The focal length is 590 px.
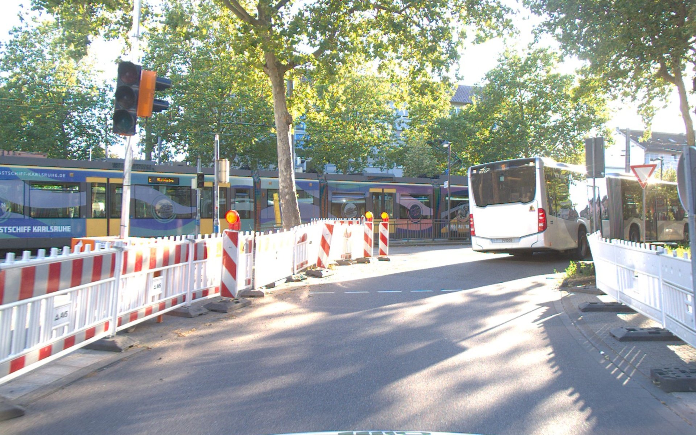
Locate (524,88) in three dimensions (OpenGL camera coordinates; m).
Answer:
(15.41, 10.76, -52.74)

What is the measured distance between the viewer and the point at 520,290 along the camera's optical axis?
12.2 meters

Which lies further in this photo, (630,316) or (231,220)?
(231,220)

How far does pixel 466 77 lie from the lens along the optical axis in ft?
50.5

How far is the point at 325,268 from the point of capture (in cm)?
1386

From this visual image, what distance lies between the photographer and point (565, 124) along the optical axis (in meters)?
53.1

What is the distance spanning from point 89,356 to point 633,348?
609 centimetres

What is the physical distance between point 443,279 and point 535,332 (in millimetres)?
6075

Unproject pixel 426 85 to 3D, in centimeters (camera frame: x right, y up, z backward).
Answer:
(189, 318, -1520)

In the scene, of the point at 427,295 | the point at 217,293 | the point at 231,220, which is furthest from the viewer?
the point at 231,220

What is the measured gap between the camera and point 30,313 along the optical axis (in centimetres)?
477

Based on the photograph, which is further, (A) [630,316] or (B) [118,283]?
(A) [630,316]

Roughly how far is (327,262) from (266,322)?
18.7 feet

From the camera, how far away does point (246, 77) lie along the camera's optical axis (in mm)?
16021

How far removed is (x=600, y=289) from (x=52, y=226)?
18.0 metres

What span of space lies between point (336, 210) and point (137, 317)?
68.6 feet

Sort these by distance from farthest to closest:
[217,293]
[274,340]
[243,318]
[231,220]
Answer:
[231,220], [217,293], [243,318], [274,340]

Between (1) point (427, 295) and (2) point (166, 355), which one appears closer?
(2) point (166, 355)

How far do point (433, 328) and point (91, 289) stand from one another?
444 cm

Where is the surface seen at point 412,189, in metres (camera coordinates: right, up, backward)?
(2.99, 1.18, -29.90)

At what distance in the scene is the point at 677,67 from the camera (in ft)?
55.8

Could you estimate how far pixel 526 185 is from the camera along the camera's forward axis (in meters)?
17.3

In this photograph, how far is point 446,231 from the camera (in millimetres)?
30791
